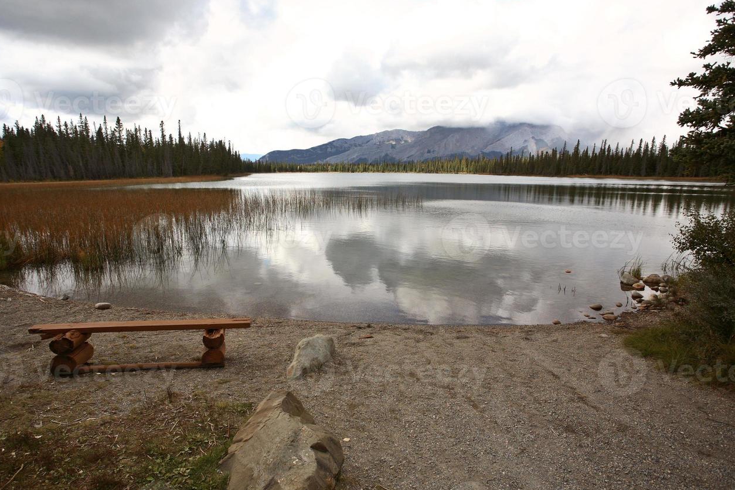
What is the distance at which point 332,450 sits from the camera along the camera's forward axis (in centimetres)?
345

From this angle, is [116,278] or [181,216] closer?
[116,278]

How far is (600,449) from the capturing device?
417 cm

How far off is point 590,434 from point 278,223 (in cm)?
2210

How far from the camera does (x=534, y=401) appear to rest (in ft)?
16.9

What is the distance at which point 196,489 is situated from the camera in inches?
123

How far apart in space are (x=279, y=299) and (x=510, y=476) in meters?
8.41

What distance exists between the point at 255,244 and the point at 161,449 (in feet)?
51.1

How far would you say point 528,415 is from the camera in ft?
15.8

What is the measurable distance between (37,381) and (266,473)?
4.09 meters

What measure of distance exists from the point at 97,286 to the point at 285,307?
6.51m

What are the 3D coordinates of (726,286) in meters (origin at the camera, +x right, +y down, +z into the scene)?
(5.70, 0.67, 6.37)

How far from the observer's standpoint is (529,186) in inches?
2827

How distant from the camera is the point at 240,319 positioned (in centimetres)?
591

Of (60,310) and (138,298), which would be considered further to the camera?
(138,298)

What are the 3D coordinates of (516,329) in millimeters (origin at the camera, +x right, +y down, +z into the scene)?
(3280, 1886, 8612)

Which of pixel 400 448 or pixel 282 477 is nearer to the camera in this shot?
pixel 282 477

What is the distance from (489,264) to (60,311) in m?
14.0

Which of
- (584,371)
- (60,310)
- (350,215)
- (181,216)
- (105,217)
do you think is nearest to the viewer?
(584,371)

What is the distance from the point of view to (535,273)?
48.0ft

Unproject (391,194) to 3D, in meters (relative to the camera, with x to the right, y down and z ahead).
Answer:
(2.83, -6.10, 47.00)

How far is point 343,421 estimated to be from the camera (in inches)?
179

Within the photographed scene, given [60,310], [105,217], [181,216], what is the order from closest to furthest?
[60,310]
[105,217]
[181,216]
